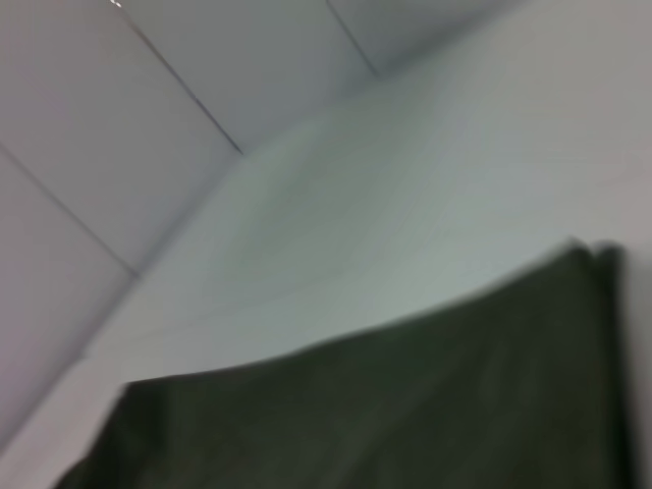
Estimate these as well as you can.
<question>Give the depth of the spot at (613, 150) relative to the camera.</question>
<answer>Looking through the camera, the spot at (613, 150) is about 49.0 centimetres away.</answer>
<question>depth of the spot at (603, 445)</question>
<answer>The range from the camera to the spot at (603, 445) is 30.3 centimetres.</answer>
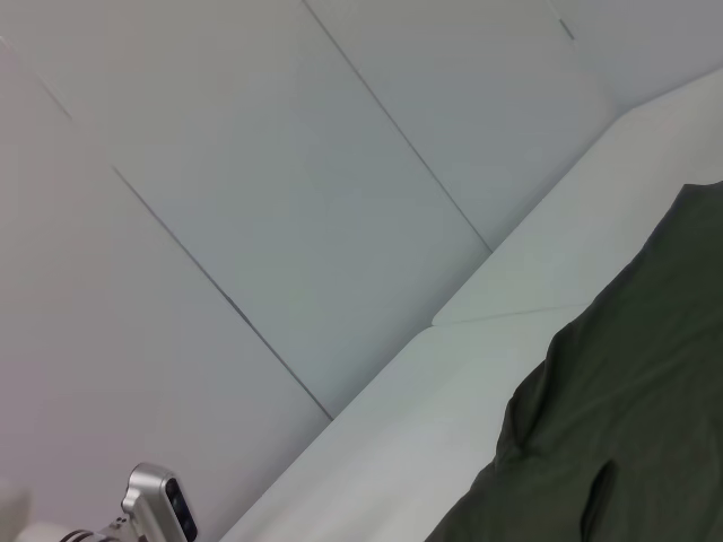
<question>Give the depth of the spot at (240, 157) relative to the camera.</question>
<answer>Looking through the camera, the spot at (240, 157) is about 102.2 centimetres away.</answer>
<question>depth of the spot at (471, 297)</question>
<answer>The range from the camera to the spot at (471, 297) is 103.5 centimetres.</answer>
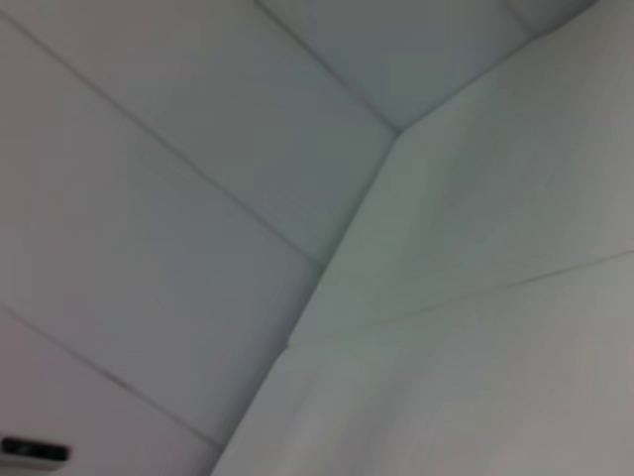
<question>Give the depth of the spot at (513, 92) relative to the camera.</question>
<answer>Looking through the camera, the spot at (513, 92) is about 99.5 centimetres away.</answer>
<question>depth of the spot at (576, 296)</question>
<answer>The range from the camera to the spot at (576, 296) is 54.3 centimetres.</answer>
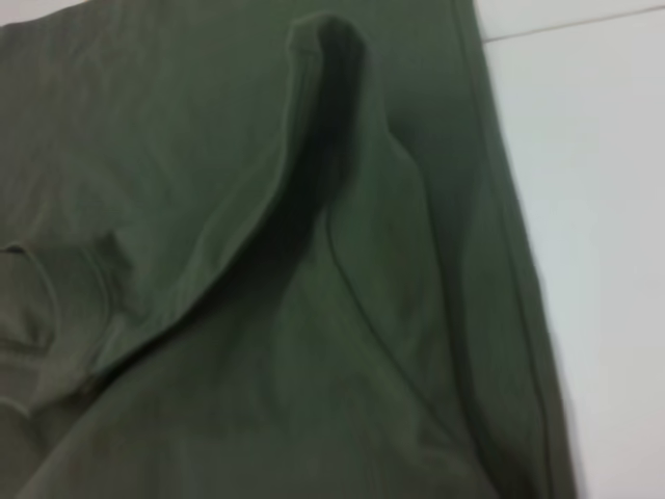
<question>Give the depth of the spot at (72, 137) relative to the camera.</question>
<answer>Looking through the camera, the spot at (72, 137) is about 37.9 centimetres away.</answer>
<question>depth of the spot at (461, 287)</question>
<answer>The range from the camera to the spot at (461, 287) is 24.6 centimetres.</answer>
